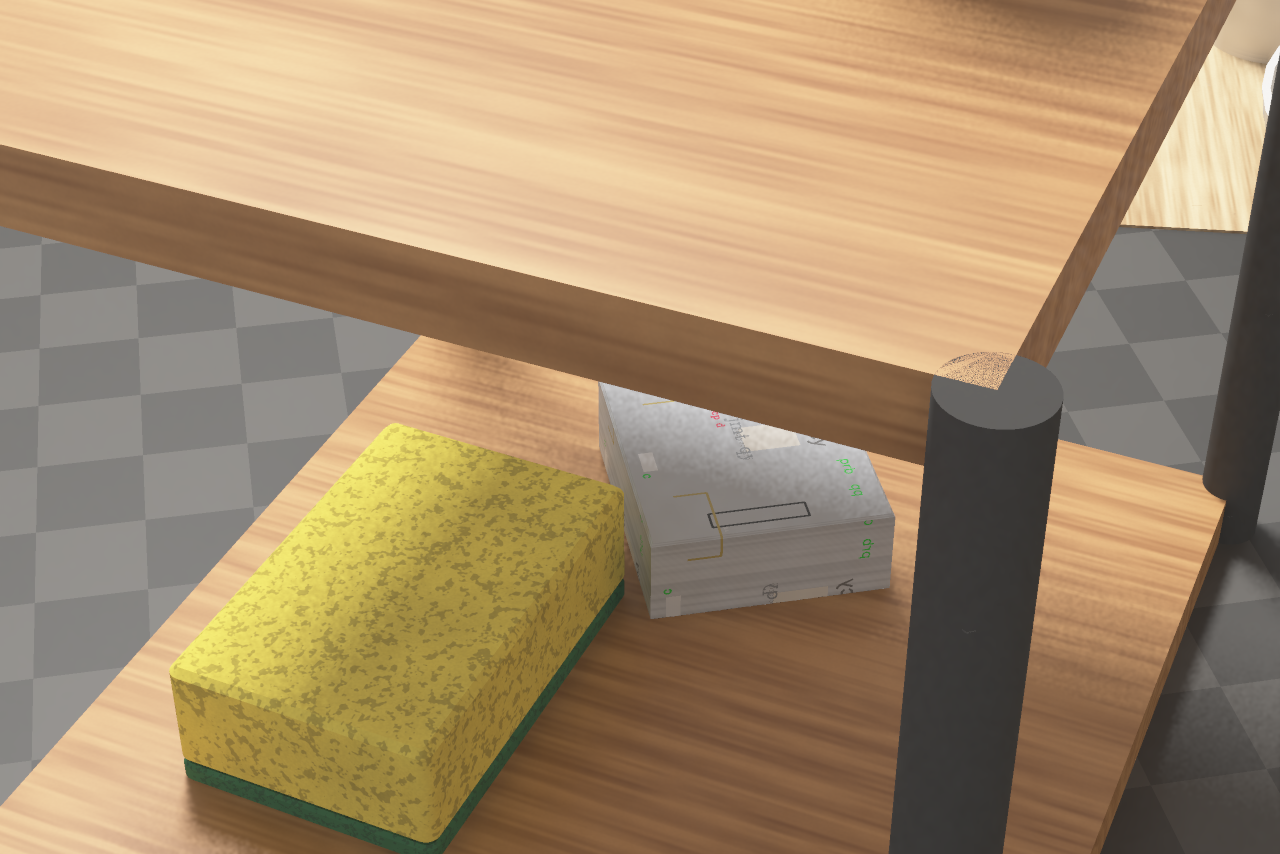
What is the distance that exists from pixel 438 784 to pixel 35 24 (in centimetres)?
23.3

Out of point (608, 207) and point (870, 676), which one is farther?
point (870, 676)

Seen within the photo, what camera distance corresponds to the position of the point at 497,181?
37.2 cm

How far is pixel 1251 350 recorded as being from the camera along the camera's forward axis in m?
0.67

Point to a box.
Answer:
(739, 508)

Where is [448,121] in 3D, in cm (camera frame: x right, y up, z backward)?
(-3.1, 5.0, -38.7)

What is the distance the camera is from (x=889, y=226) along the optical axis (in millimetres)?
361

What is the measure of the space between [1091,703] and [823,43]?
281 millimetres

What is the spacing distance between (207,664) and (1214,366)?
0.36 metres

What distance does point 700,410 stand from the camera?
0.69 m

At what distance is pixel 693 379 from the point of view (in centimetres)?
34.9

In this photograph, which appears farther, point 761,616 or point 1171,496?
point 1171,496

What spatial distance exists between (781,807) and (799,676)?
4.9cm

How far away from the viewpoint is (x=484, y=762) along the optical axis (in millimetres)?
601

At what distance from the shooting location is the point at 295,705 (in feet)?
1.90

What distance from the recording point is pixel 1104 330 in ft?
2.63

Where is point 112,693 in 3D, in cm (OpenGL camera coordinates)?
(-14.1, -7.1, -63.8)

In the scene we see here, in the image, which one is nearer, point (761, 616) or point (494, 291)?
point (494, 291)
